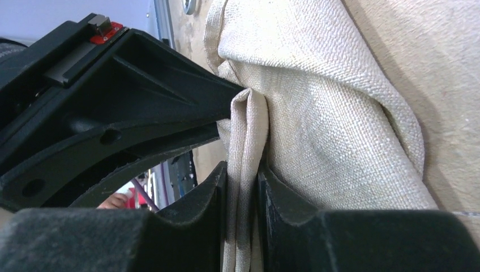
To reach the cloth located at (287, 48), the hand has to go right.
The approach-axis offset between the TCP and the cloth located at (287, 48) is 8 mm.
